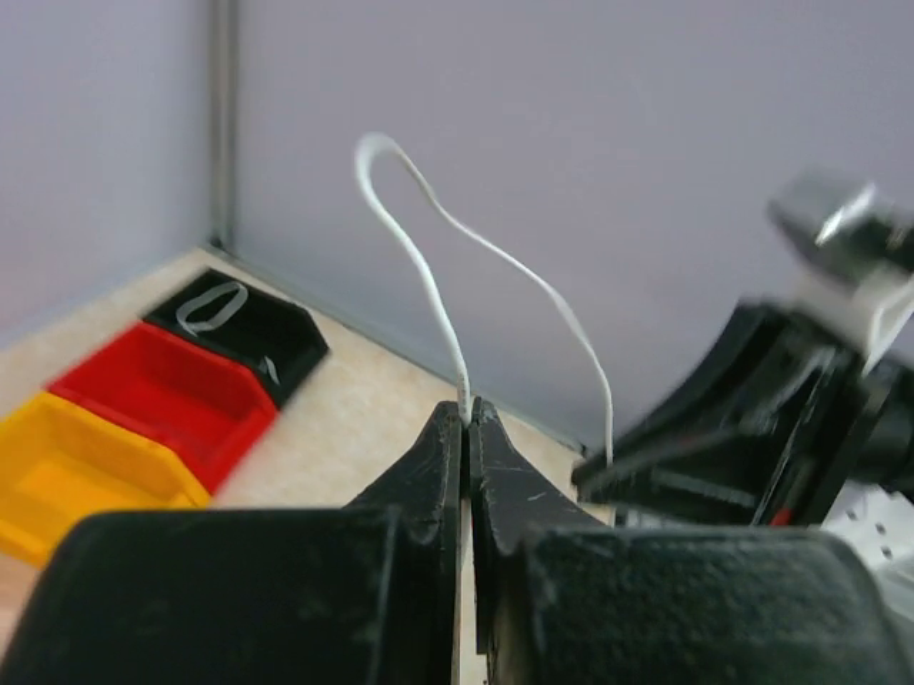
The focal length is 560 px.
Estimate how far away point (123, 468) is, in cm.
53.3
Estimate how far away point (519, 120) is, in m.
0.614
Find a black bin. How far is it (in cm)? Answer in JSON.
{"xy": [217, 313], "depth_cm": 67.0}
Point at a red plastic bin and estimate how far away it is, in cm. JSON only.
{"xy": [153, 384], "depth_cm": 63.8}
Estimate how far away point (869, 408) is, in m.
0.212
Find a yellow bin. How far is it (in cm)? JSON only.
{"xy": [72, 464], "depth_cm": 54.6}
